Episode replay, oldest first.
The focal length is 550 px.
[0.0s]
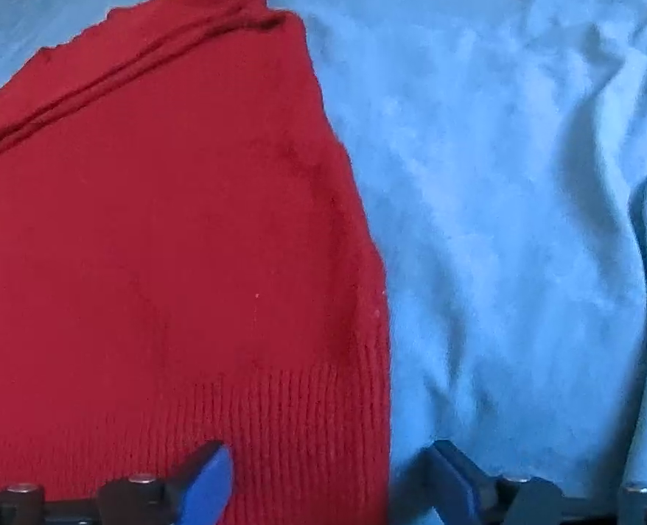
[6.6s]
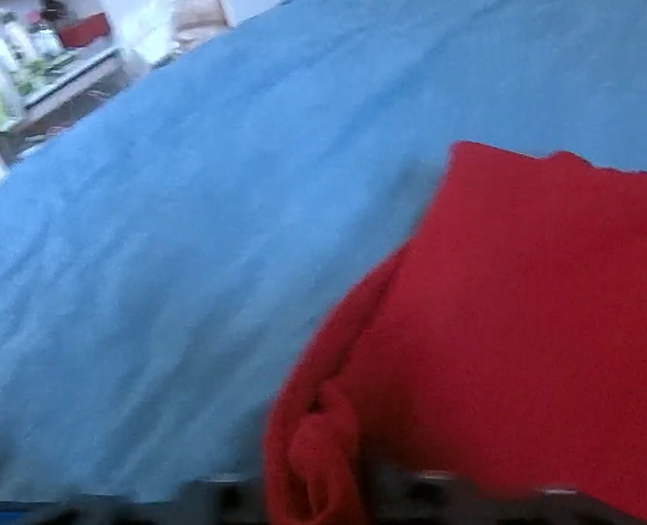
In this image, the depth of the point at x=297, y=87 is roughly 45.8 cm.
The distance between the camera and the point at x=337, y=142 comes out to 35.7 cm.
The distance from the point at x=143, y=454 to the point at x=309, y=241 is 13.3 cm.
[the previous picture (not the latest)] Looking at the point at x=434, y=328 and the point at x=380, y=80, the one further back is the point at x=380, y=80.
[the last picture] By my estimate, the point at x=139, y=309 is 26.8 cm from the camera.
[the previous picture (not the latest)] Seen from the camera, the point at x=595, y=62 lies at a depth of 20.8 cm.
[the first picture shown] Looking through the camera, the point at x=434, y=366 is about 15.0 cm away.
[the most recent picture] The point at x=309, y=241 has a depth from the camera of 27.8 cm.
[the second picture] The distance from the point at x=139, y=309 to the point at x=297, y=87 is 26.7 cm.
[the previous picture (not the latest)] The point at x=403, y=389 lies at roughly 14.9 cm from the camera.
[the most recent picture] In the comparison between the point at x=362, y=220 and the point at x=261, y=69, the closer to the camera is the point at x=362, y=220.
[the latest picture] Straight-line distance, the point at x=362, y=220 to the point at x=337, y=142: 9.6 cm.
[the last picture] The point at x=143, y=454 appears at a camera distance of 19.6 cm.
